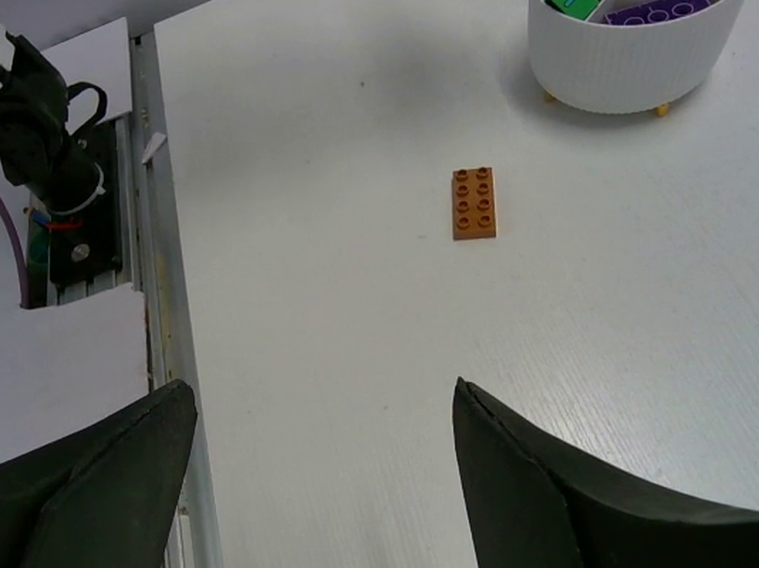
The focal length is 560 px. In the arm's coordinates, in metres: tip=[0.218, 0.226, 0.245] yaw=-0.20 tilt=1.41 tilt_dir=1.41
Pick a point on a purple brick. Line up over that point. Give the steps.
Purple brick: at (680, 4)
Going straight down, the gripper lands at: (417, 538)
Error right in the picture ≈ 0.213 m
Error up in the picture ≈ 0.330 m
Picture right, in the arm's axes = (cos(yaw), sin(yaw)) = (cos(-0.20), sin(-0.20)) = (0.980, -0.199)
Picture up, in the arm's axes = (-sin(yaw), cos(yaw)) = (0.199, 0.980)
Move = error right · picture right + error up · picture up = 0.213 · (0.980, -0.199) + 0.330 · (0.199, 0.980) = (0.274, 0.281) m
Goal = tip + move = (0.218, 0.226) + (0.274, 0.281) = (0.492, 0.507) m
Length of the move = √(0.274² + 0.281²) = 0.392 m
Lined up to begin with (within 0.02 m)? 0.392 ≥ 0.02, so no
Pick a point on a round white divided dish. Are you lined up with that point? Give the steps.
Round white divided dish: at (636, 67)
Going straight down, the gripper lands at: (417, 538)
Error right in the picture ≈ 0.182 m
Error up in the picture ≈ 0.300 m
Picture right, in the arm's axes = (cos(yaw), sin(yaw)) = (cos(-0.20), sin(-0.20)) = (0.980, -0.199)
Picture up, in the arm's axes = (-sin(yaw), cos(yaw)) = (0.199, 0.980)
Move = error right · picture right + error up · picture up = 0.182 · (0.980, -0.199) + 0.300 · (0.199, 0.980) = (0.238, 0.258) m
Goal = tip + move = (0.218, 0.226) + (0.238, 0.258) = (0.456, 0.484) m
Length of the move = √(0.238² + 0.258²) = 0.351 m
Lined up (within 0.02 m)? 0.351 ≥ 0.02, so no
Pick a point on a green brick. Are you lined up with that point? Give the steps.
Green brick: at (584, 3)
Going straight down, the gripper lands at: (417, 538)
Error right in the picture ≈ 0.148 m
Error up in the picture ≈ 0.330 m
Picture right, in the arm's axes = (cos(yaw), sin(yaw)) = (cos(-0.20), sin(-0.20)) = (0.980, -0.199)
Picture up, in the arm's axes = (-sin(yaw), cos(yaw)) = (0.199, 0.980)
Move = error right · picture right + error up · picture up = 0.148 · (0.980, -0.199) + 0.330 · (0.199, 0.980) = (0.211, 0.294) m
Goal = tip + move = (0.218, 0.226) + (0.211, 0.294) = (0.429, 0.520) m
Length of the move = √(0.211² + 0.294²) = 0.362 m
Lined up (within 0.02 m)? 0.362 ≥ 0.02, so no
